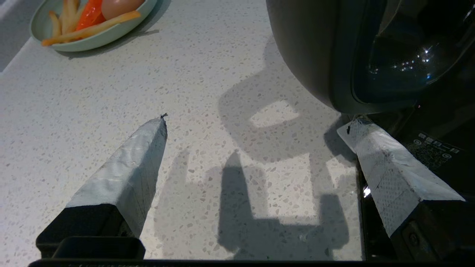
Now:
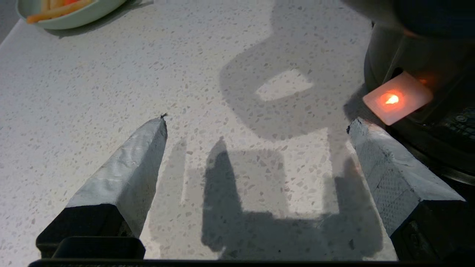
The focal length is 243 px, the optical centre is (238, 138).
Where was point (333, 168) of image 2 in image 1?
[313, 187]
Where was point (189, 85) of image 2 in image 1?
[191, 110]
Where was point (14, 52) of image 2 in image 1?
[24, 70]
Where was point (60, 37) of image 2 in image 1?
[70, 58]
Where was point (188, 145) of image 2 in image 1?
[190, 164]
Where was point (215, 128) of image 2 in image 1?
[214, 150]
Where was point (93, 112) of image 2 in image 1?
[102, 131]
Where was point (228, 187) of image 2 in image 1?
[224, 201]
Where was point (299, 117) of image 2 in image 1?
[286, 142]
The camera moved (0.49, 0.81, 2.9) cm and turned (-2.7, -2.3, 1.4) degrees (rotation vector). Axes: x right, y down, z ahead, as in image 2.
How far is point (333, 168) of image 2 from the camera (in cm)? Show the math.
In image 1: (313, 187)
Lens distortion: small
With the camera's turn undone = (313, 187) rotated by (2.7, 2.3, -1.4) degrees = (324, 174)
Shift in x = 324 − 333 = -9 px, too small to triangulate
Estimated depth ≈ 15.1 cm
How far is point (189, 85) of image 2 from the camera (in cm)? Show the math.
In image 1: (191, 110)
Lens distortion: small
With the camera's turn undone = (191, 110) rotated by (2.7, 2.3, -1.4) degrees = (200, 100)
Shift in y = 100 − 85 = 15 px
Pixels from centre = 100 − 138 = -38 px
Depth = (focal length × move down − pixels from centre × move ahead) ÷ shift = (243 × 0.81 − (-38) × 2.9) ÷ 15 = (196.83 − (-110.2)) ÷ 15 = 307.03 ÷ 15 = 20.5 cm
